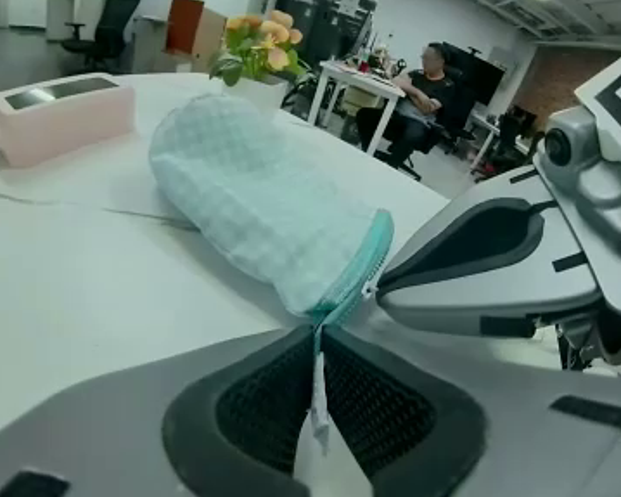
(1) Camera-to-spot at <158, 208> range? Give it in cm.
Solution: 17.2 centimetres
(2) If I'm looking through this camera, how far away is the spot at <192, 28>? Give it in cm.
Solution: 205.9 centimetres
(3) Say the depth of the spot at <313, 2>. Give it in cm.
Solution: 318.7 centimetres
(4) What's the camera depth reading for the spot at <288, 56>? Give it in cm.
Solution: 25.0 centimetres
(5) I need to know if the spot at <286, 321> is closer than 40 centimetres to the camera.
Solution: yes
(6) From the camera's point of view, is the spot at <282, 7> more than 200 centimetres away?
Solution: yes
